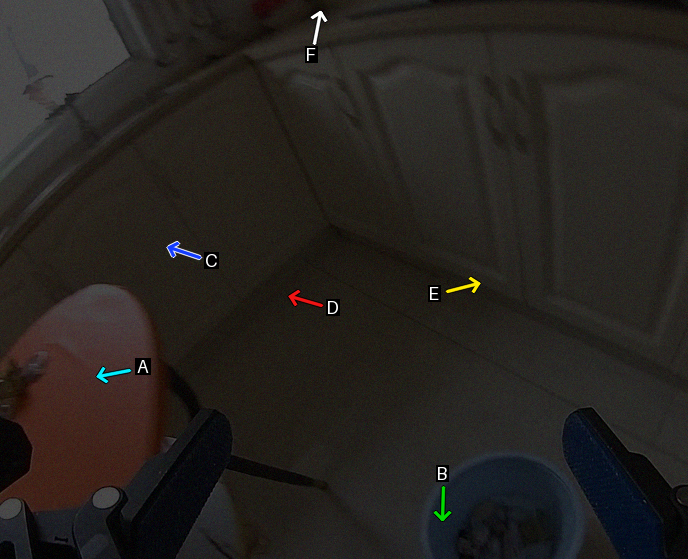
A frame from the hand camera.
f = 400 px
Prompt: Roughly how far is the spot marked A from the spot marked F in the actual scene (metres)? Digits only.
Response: 1.613

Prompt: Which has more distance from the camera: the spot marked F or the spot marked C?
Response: spot marked F

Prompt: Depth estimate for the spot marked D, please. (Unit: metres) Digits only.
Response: 1.418

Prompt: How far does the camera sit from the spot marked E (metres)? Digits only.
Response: 1.045

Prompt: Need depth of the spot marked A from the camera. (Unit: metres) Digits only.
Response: 0.325

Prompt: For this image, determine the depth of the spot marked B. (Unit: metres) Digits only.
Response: 0.587

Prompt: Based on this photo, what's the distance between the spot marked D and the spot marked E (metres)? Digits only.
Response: 0.670

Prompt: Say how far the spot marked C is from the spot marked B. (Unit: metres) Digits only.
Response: 1.032

